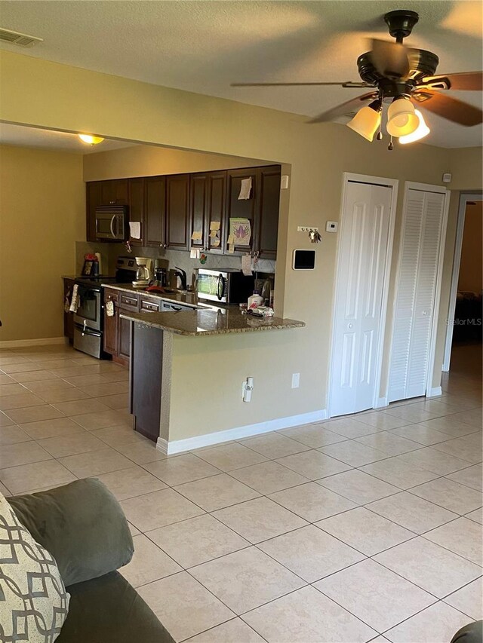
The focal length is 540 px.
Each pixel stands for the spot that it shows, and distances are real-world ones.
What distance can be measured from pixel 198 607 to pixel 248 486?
3.82 ft

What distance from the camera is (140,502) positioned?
10.4 feet

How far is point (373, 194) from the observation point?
184 inches

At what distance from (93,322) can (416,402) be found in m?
3.78

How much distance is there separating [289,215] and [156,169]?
7.57ft

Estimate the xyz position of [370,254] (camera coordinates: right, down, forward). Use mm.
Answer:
(1129, -590, 4770)

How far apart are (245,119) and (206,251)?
175 cm

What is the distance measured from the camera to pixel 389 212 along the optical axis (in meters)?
4.84

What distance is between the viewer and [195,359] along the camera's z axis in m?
3.97

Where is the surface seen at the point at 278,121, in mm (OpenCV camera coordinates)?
(271, -1481, 4023)

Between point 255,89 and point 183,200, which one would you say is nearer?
point 255,89

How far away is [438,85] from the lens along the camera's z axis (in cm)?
221

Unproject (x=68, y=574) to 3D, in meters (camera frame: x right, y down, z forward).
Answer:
(-0.53, 0.77, 1.65)

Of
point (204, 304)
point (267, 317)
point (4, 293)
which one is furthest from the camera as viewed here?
point (4, 293)

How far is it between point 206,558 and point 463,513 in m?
1.60

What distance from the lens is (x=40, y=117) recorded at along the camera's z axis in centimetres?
303

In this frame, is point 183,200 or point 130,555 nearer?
point 130,555

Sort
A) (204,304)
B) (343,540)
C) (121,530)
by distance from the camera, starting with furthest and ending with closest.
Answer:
(204,304) → (343,540) → (121,530)

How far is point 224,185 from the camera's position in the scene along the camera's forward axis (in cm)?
506

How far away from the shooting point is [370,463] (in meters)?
3.90

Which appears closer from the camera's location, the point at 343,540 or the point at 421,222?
the point at 343,540

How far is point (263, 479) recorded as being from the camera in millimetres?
3541

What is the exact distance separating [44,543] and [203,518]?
148 centimetres
